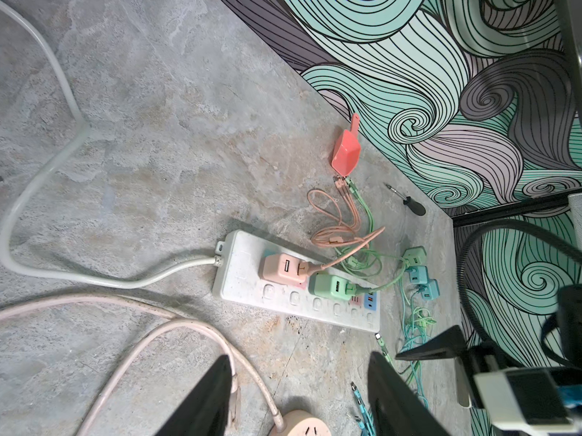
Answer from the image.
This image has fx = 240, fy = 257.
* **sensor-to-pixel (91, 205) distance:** 24 centimetres
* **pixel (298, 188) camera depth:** 42 centimetres
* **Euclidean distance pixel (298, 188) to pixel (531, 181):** 71 centimetres
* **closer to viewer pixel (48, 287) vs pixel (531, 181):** Pixel (48, 287)
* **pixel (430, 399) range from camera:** 52 centimetres
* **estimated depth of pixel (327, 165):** 48 centimetres
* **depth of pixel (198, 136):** 33 centimetres
